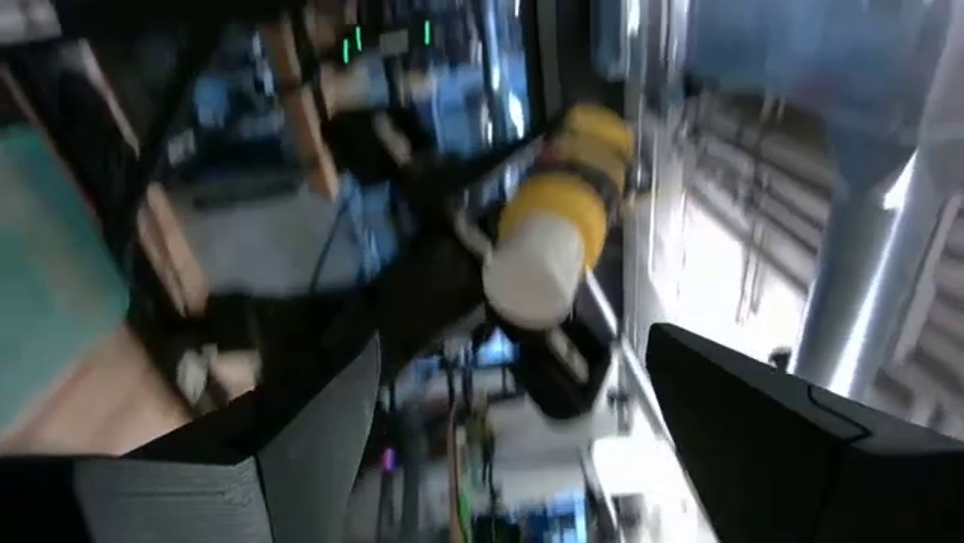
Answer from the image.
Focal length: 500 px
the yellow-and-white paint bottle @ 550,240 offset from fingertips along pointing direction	4.4cm
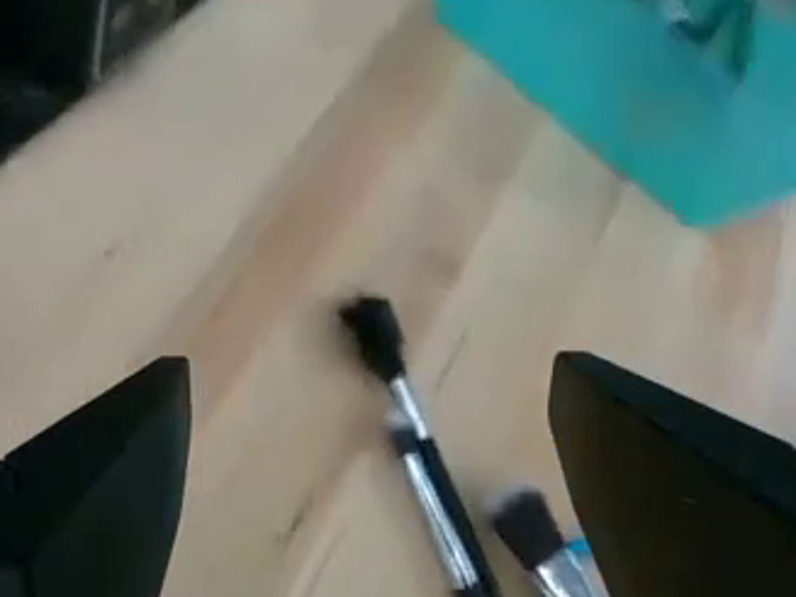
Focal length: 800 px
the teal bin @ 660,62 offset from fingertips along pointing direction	22.7cm
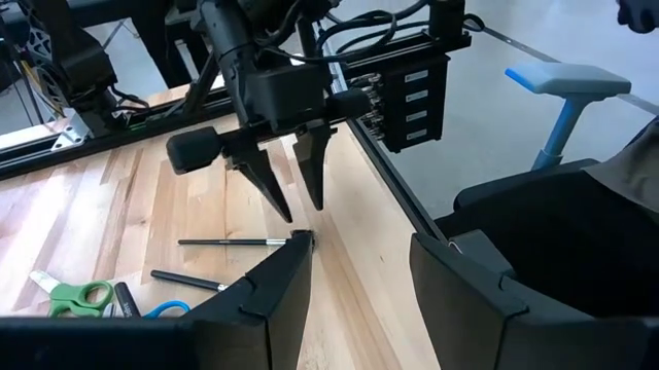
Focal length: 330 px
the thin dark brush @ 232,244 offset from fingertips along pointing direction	21.0cm
